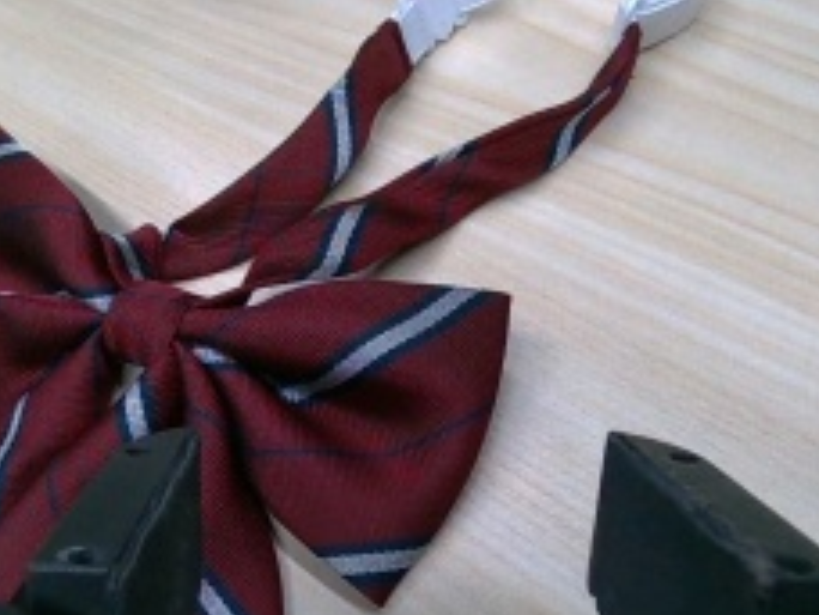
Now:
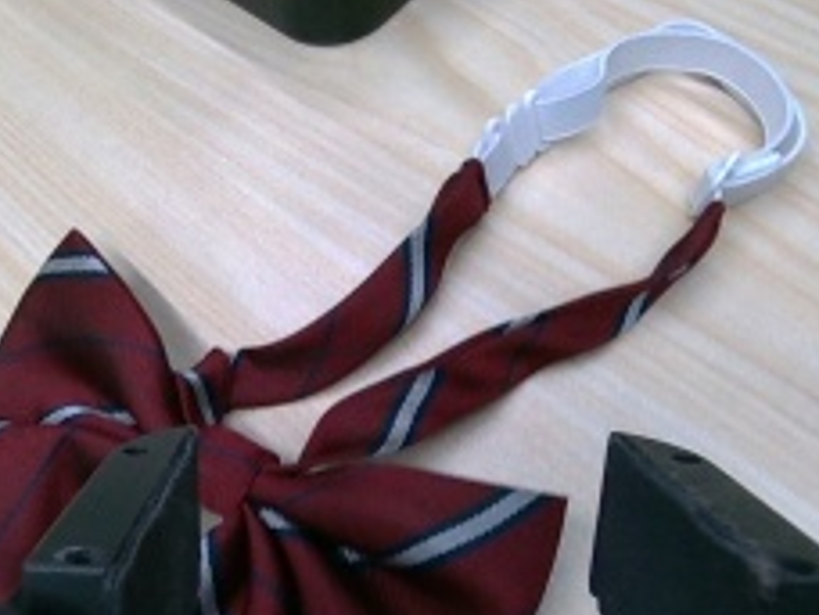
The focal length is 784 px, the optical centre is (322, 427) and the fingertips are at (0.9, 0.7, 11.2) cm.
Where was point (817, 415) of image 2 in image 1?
[763, 216]
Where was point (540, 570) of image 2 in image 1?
[491, 363]
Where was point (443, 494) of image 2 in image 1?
[379, 299]
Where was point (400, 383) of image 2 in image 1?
[329, 214]
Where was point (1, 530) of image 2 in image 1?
out of view
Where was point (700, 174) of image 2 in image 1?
[613, 18]
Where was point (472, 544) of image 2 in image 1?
[415, 341]
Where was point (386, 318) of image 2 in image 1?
[313, 171]
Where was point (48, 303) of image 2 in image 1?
out of view
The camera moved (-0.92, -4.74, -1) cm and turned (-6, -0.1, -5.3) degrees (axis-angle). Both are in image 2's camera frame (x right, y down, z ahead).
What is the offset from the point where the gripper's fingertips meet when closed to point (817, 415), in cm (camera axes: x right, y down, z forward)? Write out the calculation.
In image 1: (763, 216)
Lens distortion: small
Corrected for the turn = (763, 216) rotated by (6, 0.1, 5.3) degrees = (801, 169)
Parallax in y = 169 - 415 = -246 px
Pixels from centre = 169 - 427 = -258 px
Depth = (focal length * move down - pixels from centre * move ahead) / parallax = (784 * (-4.74) - (-258) * (-1)) / (-246) = (-3716.16 - 258) / (-246) = -3974.16 / (-246) = 16.2 cm
Right of the camera = (x - centre x) * depth / focal length = (817 - 322) * 16.2 / 784 = 10.2 cm
Down from the camera = (y - centre y) * depth / focal length = (415 - 427) * 16.2 / 784 = -0.2 cm
Offset = (right, down, depth) - fingertips = (10.2, -0.2, 16.2) - (0.9, 0.7, 11.2) = (9.3, -0.9, 5.0) cm
Between the fingers? no
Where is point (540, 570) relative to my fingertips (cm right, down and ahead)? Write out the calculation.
In image 1: (491, 363)
Lens distortion: small
Corrected for the turn = (491, 363) rotated by (6, 0.1, 5.3) degrees = (504, 296)
Parallax in y = 296 - 570 = -274 px
Pixels from centre = 296 - 427 = -131 px
Depth = (focal length * move down - pixels from centre * move ahead) / parallax = (784 * (-4.74) - (-131) * (-1)) / (-274) = (-3716.16 - 131) / (-274) = -3847.16 / (-274) = 14.0 cm
Right of the camera = (x - centre x) * depth / focal length = (540 - 322) * 14.0 / 784 = 3.9 cm
Down from the camera = (y - centre y) * depth / focal length = (570 - 427) * 14.0 / 784 = 2.6 cm
Offset = (right, down, depth) - fingertips = (3.9, 2.6, 14.0) - (0.9, 0.7, 11.2) = (3.0, 1.9, 2.8) cm
Between the fingers? no
